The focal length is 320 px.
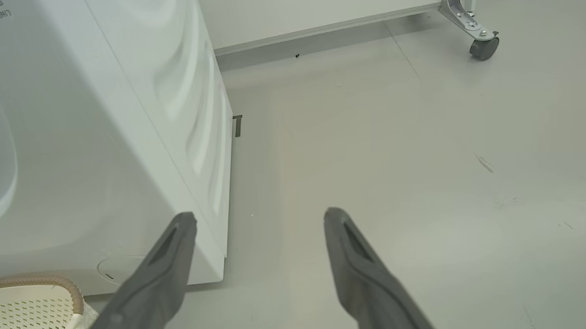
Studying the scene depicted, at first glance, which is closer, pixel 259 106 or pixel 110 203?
pixel 110 203

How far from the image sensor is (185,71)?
0.454 metres

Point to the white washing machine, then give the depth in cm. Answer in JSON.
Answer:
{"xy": [104, 107], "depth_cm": 24.4}

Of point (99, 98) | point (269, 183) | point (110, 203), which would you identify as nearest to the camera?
point (99, 98)

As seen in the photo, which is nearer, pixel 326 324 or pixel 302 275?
pixel 326 324

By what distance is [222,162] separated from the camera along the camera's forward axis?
1.973ft

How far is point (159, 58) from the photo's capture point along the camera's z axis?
361 millimetres

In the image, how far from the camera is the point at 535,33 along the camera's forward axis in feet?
2.845

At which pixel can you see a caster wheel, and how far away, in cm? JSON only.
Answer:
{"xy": [482, 48], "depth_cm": 80.4}

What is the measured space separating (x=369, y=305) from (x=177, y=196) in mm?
316

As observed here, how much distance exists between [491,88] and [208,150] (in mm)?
632

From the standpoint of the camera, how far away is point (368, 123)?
724 millimetres

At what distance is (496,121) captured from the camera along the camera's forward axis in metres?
0.678

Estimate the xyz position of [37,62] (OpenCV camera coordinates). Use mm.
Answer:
(-179, -72, 210)

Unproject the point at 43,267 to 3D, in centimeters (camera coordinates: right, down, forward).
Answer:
(-34.2, 14.2, 40.4)

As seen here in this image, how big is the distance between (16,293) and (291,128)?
1.895 ft

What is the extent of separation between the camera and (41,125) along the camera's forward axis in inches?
9.65

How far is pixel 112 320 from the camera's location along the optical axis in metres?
0.062

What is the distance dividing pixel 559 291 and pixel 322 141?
1.463 ft
